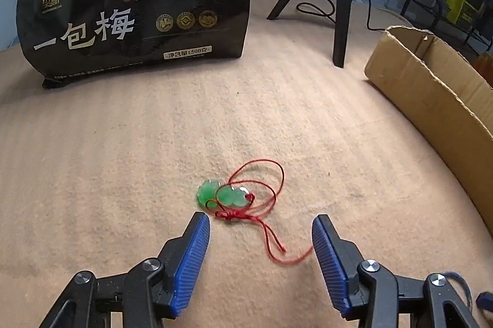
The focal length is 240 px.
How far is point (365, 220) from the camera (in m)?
0.145
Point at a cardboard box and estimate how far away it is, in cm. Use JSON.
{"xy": [448, 113], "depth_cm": 16.1}
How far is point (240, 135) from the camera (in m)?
0.171
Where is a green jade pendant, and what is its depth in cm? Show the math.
Position in the image: (233, 197)
Edges: (197, 194), (247, 194)
Size in pixels = 247 - 197 = 50 px
Real size ~ 3.0 cm
Depth = focal length * real size / size in pixels = 240 * 3.0 / 50 = 14.4 cm
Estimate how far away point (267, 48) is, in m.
0.249
